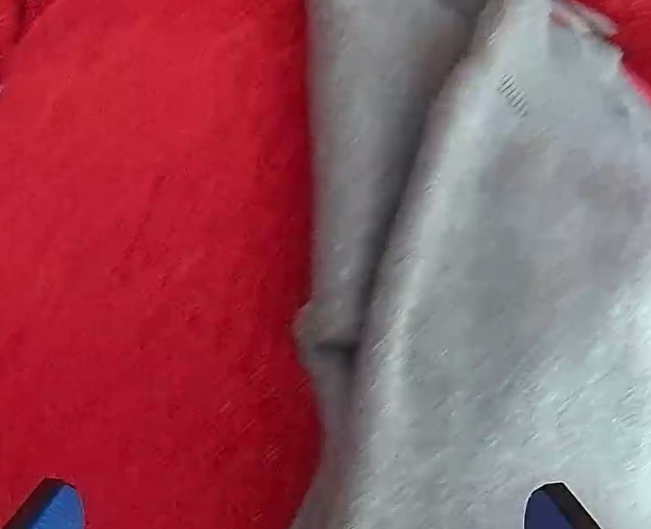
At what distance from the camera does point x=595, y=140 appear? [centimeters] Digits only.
24.4
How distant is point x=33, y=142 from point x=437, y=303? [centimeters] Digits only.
13.9
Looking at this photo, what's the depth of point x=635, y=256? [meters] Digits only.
0.230
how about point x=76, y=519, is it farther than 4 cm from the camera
Yes
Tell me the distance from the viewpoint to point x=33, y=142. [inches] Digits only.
5.9
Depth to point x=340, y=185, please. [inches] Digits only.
6.2
